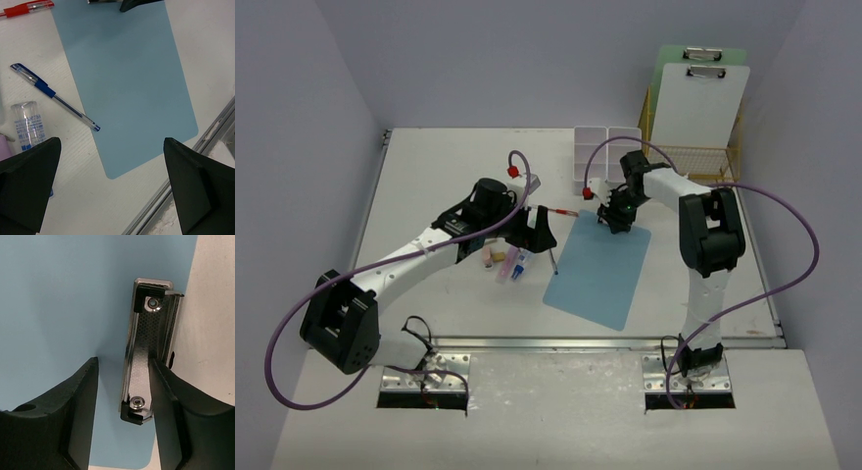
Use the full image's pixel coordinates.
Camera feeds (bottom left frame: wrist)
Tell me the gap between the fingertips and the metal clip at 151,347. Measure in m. 0.024
